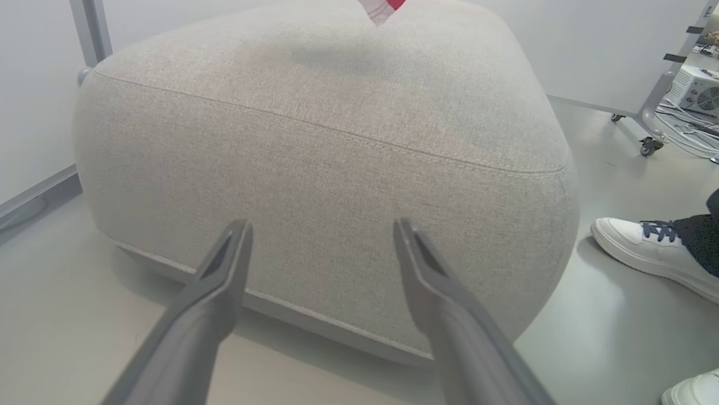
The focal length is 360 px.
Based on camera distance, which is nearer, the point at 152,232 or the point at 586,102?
the point at 152,232

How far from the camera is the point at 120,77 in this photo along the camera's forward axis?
346mm

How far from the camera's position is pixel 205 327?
71 millimetres

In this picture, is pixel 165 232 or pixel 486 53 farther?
pixel 486 53

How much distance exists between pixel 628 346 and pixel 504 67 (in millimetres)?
487

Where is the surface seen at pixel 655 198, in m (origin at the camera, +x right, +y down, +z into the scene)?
(0.799, -0.010, 0.992)

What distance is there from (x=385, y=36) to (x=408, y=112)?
193mm

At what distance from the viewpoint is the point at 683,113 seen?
1.583 m

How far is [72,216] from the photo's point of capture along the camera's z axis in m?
0.622

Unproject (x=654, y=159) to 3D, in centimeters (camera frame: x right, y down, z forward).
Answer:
(98.1, -14.4, 122.1)

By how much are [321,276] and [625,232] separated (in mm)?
691

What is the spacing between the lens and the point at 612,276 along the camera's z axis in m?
0.710

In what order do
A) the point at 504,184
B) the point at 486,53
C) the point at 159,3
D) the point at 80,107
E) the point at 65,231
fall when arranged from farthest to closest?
the point at 159,3 > the point at 65,231 > the point at 486,53 > the point at 80,107 > the point at 504,184

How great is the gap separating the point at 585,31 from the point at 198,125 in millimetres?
1353

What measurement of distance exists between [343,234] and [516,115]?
195 mm

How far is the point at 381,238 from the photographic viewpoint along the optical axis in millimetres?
316

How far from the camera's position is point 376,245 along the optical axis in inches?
12.66

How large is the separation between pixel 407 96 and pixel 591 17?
47.86 inches

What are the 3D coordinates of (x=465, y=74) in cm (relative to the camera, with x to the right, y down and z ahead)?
(11.3, -13.6, 38.4)

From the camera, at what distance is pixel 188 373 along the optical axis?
62 mm

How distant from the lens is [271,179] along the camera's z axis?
1.047 ft

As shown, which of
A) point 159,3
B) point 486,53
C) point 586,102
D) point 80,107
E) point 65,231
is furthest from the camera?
point 586,102
